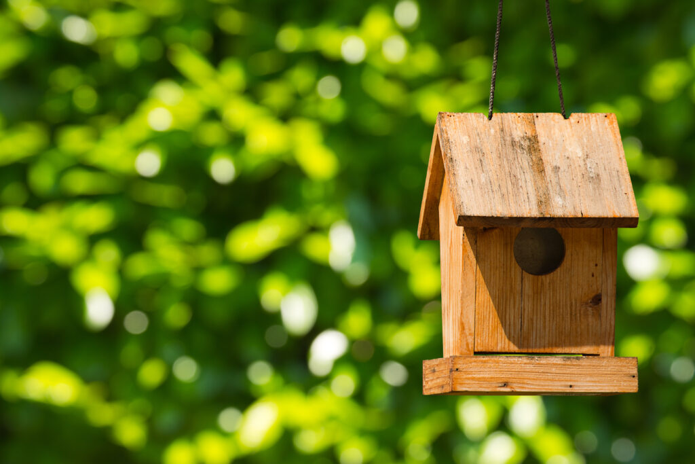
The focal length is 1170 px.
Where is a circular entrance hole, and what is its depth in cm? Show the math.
Location: (539, 250)
Endpoints: (514, 246), (563, 254)
Size in pixels = sqrt((563 - 514)^2 + (254 - 246)^2) = 50 px
Real size ≈ 3.8 cm
Depth = focal length * real size / size in pixels = 1170 * 3.8 / 50 = 88.9 cm
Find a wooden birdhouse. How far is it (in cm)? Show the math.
Location: (528, 253)
Endpoints: (524, 115), (530, 393)
Size in pixels = sqrt((530 - 524)^2 + (393 - 115)^2) = 278 px
Real size ≈ 20.0 cm
Depth = focal length * real size / size in pixels = 1170 * 20.0 / 278 = 84.2 cm
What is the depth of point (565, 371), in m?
0.816
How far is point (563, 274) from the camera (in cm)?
85.5
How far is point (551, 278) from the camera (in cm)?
85.3
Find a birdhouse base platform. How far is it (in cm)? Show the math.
Location: (531, 376)
Endpoints: (423, 376), (635, 376)
Size in pixels = 635 - 423 = 212 px
Real size ≈ 14.8 cm
Depth = focal length * real size / size in pixels = 1170 * 14.8 / 212 = 81.7 cm
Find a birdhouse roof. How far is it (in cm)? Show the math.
Location: (528, 171)
Endpoints: (428, 169), (628, 173)
Size in pixels = sqrt((628 - 428)^2 + (173 - 169)^2) = 200 px
Real size ≈ 14.2 cm
Depth = focal length * real size / size in pixels = 1170 * 14.2 / 200 = 83.1 cm
